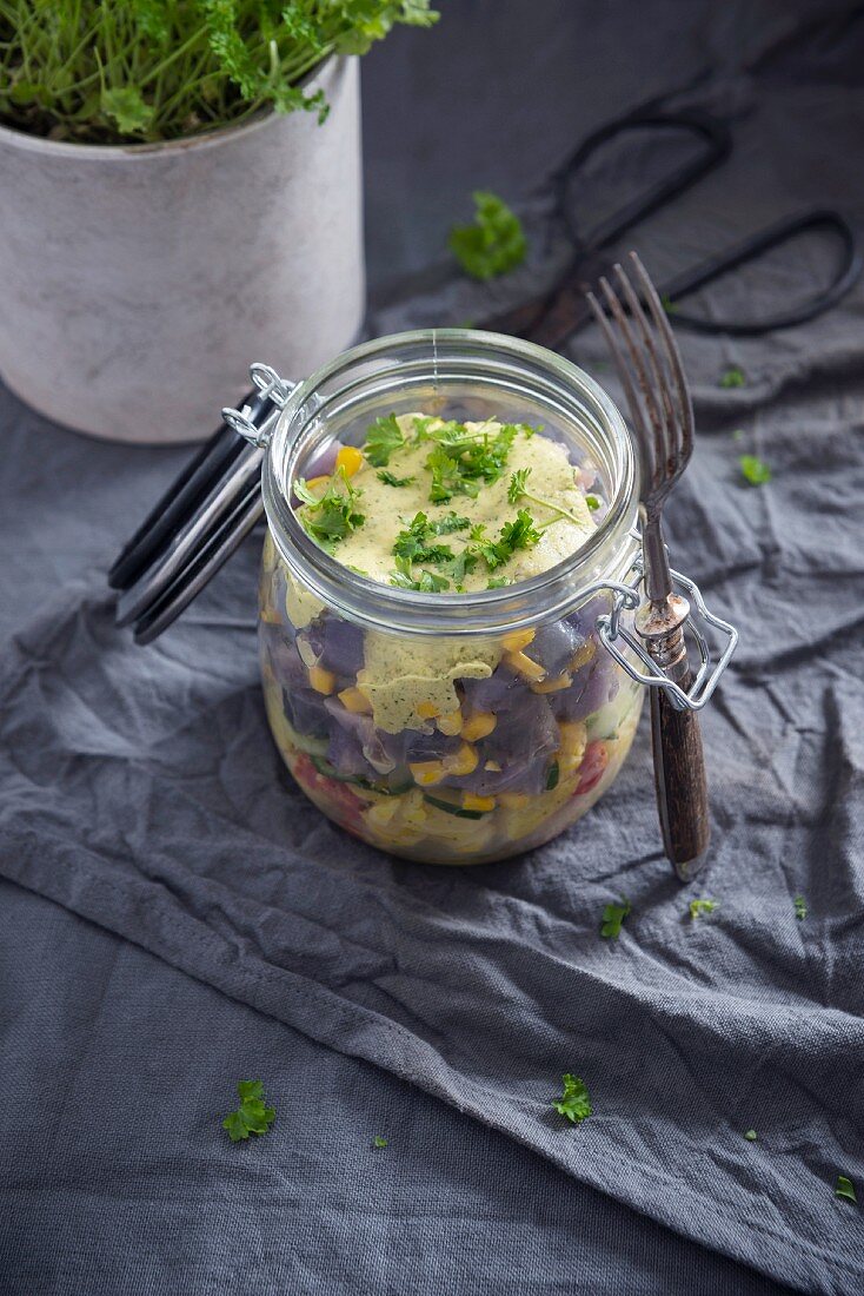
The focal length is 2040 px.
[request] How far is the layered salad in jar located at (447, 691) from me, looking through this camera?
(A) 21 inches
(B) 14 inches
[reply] (A)
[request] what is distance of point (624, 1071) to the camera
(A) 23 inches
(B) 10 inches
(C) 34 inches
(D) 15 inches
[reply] (A)
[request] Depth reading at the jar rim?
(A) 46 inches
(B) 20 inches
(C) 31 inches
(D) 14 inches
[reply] (B)
